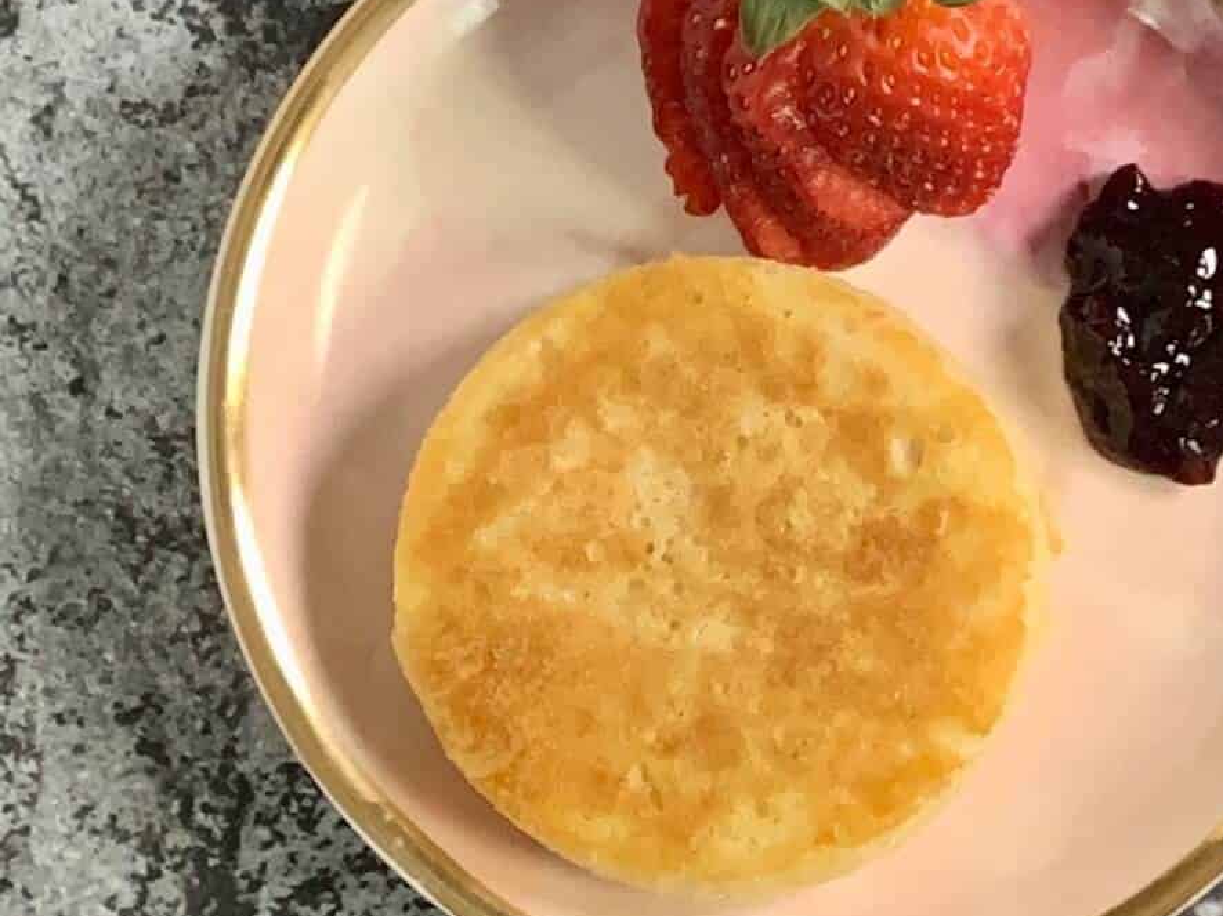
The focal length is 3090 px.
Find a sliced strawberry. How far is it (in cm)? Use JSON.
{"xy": [835, 62], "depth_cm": 38.6}
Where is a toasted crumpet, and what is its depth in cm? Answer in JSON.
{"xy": [719, 576], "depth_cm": 40.2}
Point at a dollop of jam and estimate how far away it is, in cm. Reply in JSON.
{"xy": [1169, 323], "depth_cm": 40.6}
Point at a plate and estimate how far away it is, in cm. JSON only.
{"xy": [572, 187], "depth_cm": 41.6}
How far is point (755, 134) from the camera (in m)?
0.392
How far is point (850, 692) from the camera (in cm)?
40.1
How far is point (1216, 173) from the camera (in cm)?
41.2
